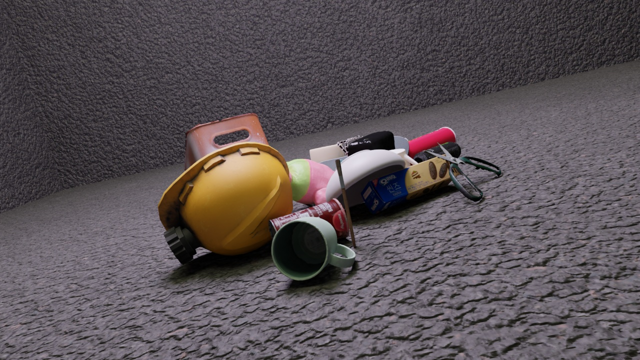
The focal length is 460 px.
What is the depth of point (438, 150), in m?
1.141
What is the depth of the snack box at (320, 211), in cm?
77.6
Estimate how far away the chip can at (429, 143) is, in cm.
130.5
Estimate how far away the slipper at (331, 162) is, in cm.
123.6
